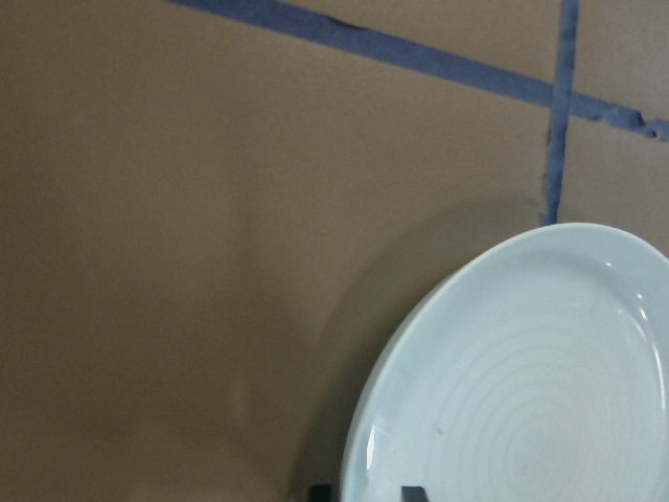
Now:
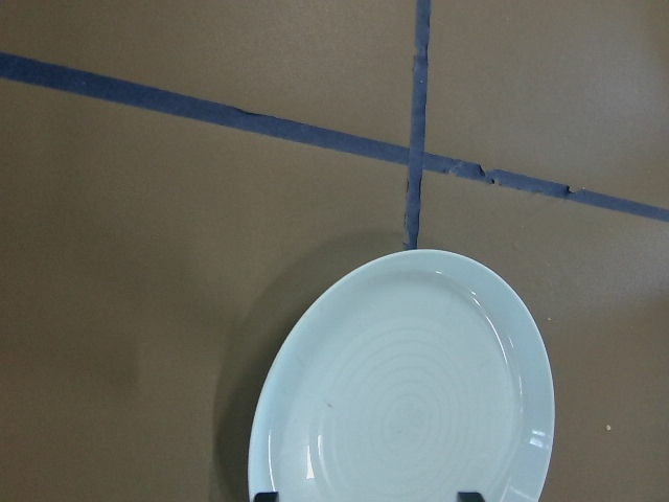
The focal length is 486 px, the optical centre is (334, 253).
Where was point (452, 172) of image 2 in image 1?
[605, 119]
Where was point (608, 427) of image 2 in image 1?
out of view
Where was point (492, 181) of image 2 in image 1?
[654, 134]
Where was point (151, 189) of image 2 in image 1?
[212, 129]
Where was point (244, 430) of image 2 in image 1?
[329, 461]
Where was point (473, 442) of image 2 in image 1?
[613, 477]
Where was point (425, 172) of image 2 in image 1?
[572, 118]
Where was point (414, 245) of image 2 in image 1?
[553, 217]
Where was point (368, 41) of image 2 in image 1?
out of view
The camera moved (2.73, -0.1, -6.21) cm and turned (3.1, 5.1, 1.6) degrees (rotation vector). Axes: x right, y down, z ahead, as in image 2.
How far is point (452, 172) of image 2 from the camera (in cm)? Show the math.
In image 1: (605, 119)
Lens distortion: small
Corrected for the turn = (605, 119) rotated by (-3.1, -5.1, -1.6) degrees = (545, 146)
Disparity in x = 545 - 452 = 93 px
Pixels from centre = 545 - 334 = 211 px
Depth = (focal length * move right - pixels from centre * move ahead) / disparity = (486 * 2.73 - 211 * (-6.21)) / 93 = (1326.78 - (-1310.31)) / 93 = 2637.09 / 93 = 28.4 cm
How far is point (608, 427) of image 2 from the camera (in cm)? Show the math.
In image 1: out of view, so can't triangulate
Depth: about 34.4 cm
